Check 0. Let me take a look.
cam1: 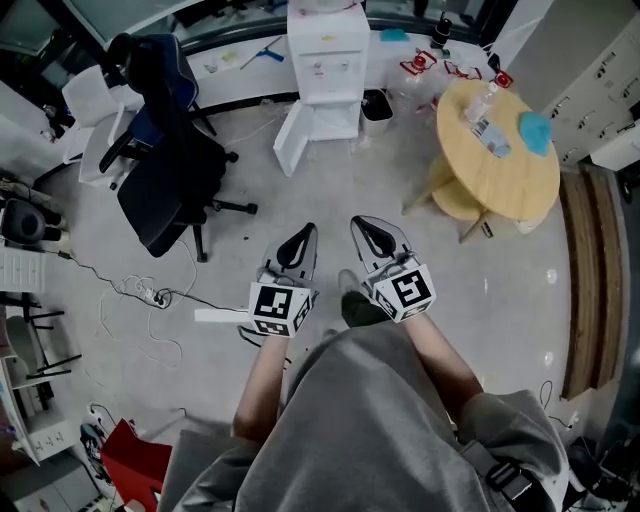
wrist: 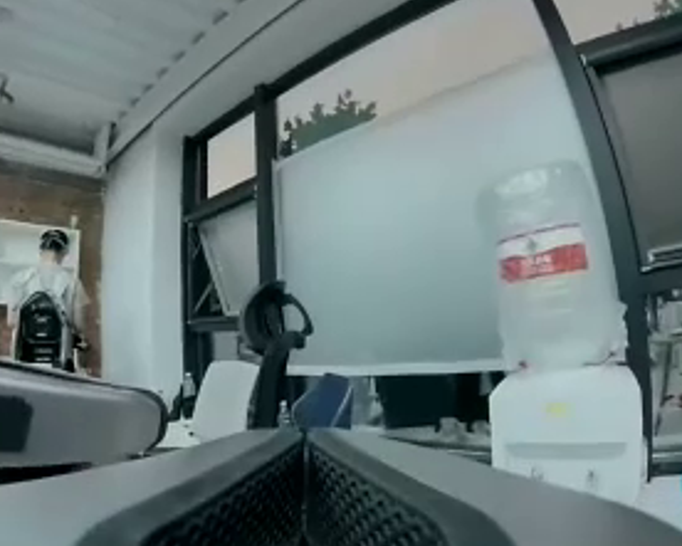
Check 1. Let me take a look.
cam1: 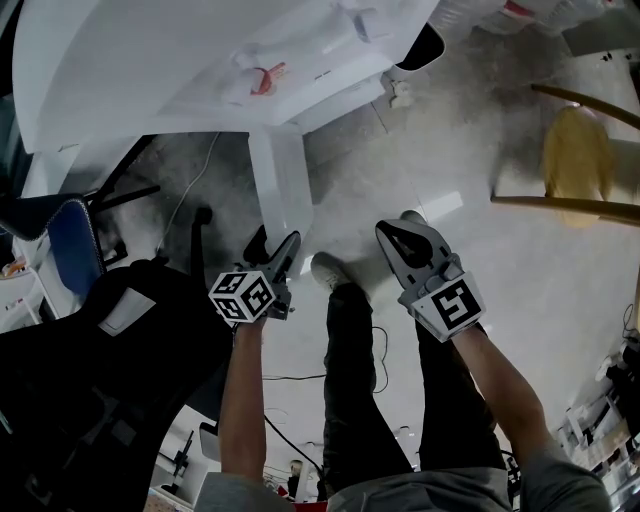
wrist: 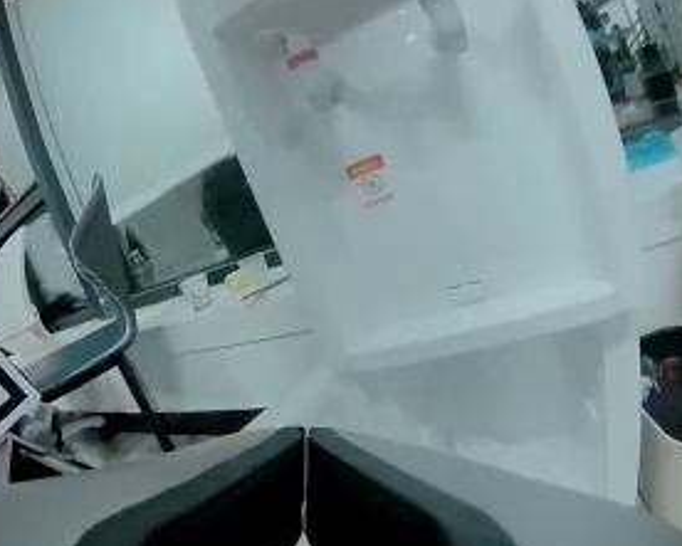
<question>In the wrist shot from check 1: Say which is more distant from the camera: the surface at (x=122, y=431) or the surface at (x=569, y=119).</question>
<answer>The surface at (x=122, y=431)</answer>
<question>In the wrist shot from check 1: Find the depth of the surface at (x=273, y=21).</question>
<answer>0.27 metres</answer>
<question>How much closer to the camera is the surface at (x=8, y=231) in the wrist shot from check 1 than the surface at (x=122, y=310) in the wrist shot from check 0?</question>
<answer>1.09 metres</answer>
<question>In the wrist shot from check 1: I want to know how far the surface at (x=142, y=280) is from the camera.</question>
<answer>1.52 metres</answer>
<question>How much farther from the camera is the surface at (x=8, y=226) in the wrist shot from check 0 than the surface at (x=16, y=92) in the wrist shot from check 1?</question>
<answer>1.09 metres</answer>
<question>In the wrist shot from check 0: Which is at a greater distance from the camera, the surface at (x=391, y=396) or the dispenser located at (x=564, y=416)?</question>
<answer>The surface at (x=391, y=396)</answer>
